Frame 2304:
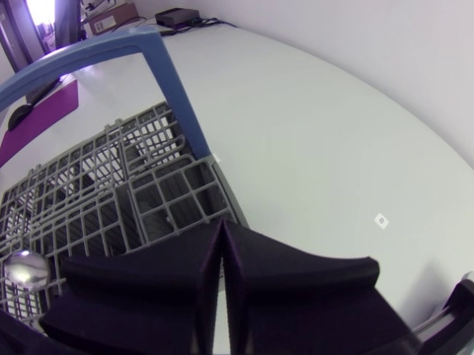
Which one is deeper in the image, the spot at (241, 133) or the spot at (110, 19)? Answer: spot at (110, 19)
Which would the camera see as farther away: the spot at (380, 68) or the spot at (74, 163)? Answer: spot at (380, 68)
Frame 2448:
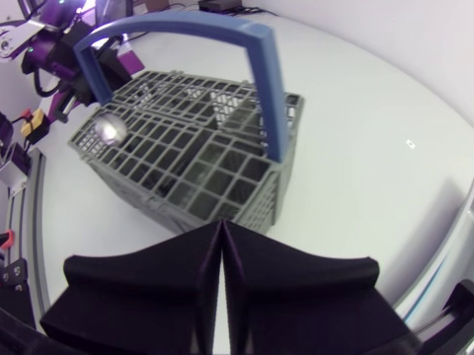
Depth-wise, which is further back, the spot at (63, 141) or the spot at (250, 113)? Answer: spot at (63, 141)
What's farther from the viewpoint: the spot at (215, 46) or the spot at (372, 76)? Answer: spot at (215, 46)
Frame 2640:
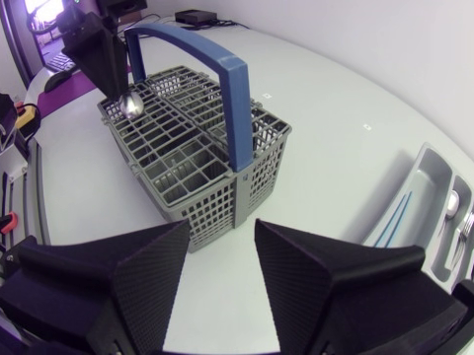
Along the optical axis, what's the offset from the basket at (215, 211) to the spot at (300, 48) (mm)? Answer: 474
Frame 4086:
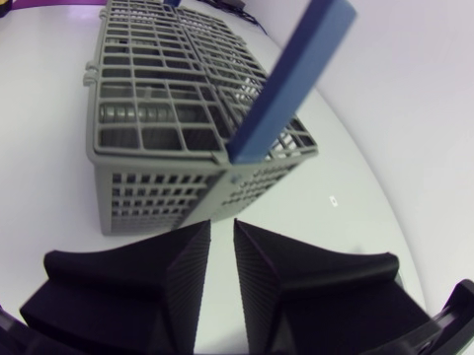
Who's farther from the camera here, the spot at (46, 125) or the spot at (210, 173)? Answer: spot at (46, 125)
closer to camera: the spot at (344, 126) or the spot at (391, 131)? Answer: spot at (391, 131)
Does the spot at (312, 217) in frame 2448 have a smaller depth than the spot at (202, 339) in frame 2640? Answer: No
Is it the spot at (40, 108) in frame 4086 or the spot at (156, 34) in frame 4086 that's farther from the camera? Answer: spot at (40, 108) in frame 4086
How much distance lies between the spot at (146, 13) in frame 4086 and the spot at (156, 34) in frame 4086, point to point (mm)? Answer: 58
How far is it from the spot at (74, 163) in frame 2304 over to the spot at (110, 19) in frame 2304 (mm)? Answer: 2081
